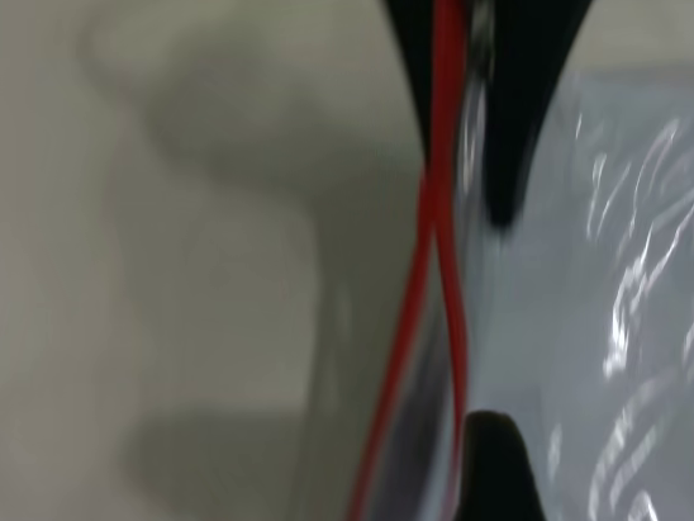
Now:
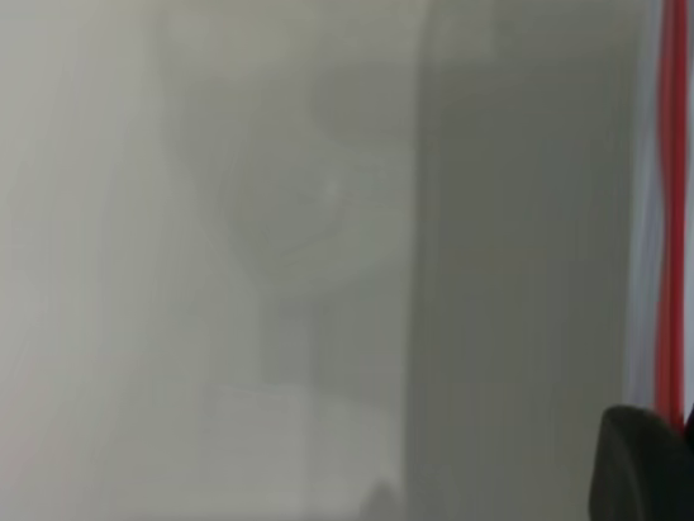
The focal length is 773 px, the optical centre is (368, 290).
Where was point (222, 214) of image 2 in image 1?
[16, 239]
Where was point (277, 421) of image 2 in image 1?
[105, 423]
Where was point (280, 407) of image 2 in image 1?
[105, 410]
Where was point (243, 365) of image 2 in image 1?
[64, 380]
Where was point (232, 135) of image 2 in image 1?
[11, 157]
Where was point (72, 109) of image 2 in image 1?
out of view
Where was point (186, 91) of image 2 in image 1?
out of view
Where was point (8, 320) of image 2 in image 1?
out of view
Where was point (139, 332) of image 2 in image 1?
out of view
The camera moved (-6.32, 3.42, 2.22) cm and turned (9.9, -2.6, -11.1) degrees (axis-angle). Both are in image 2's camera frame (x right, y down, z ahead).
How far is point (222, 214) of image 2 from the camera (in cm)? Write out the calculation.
Same point in image 1: (16, 239)
Lens distortion: small
Without the rotation = (16, 239) rotated by (-9.9, 2.6, 11.1) degrees = (62, 310)
Disparity in x = 62 - 222 = -160 px
Pixels from centre = 62 - 368 = -306 px
Depth = (focal length · move right - pixels from centre · move ahead) / disparity = (773 · (-6.32) - (-306) · 2.22) / (-160) = (-4885.36 - (-679.32)) / (-160) = -4206.04 / (-160) = 26.3 cm
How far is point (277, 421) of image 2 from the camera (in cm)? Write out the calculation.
Same point in image 1: (105, 423)
Lens distortion: small
Without the rotation = (105, 423) rotated by (-9.9, 2.6, 11.1) degrees = (100, 510)
Disparity in x = 100 - 277 = -177 px
Pixels from centre = 100 - 368 = -268 px
Depth = (focal length · move right - pixels from centre · move ahead) / disparity = (773 · (-6.32) - (-268) · 2.22) / (-177) = (-4885.36 - (-594.96)) / (-177) = -4290.4 / (-177) = 24.2 cm
